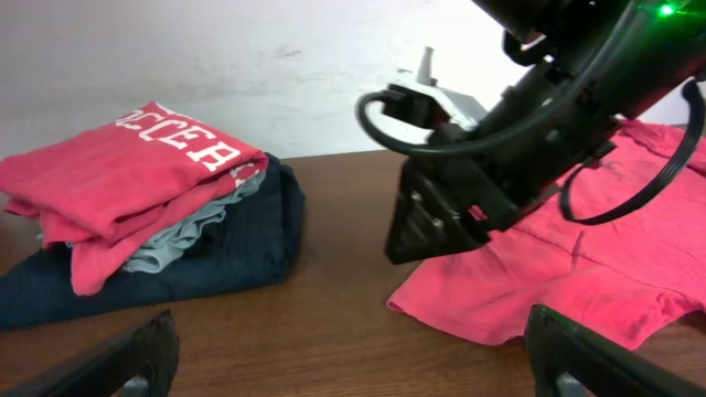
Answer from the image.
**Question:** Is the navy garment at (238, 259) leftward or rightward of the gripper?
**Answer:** Easy: left.

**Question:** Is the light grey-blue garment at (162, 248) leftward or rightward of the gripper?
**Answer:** Easy: left.

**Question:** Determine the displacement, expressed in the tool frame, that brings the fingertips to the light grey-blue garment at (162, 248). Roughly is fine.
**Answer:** Shift 17 cm left, 11 cm down and 19 cm forward.

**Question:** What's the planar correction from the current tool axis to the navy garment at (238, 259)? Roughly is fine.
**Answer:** To center the navy garment at (238, 259) on the tool axis, the gripper moves 11 cm left and 13 cm down.

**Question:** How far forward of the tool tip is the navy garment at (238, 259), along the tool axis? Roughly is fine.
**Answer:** 21 cm.

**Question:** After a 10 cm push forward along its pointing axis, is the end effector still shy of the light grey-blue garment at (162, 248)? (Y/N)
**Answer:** Y.

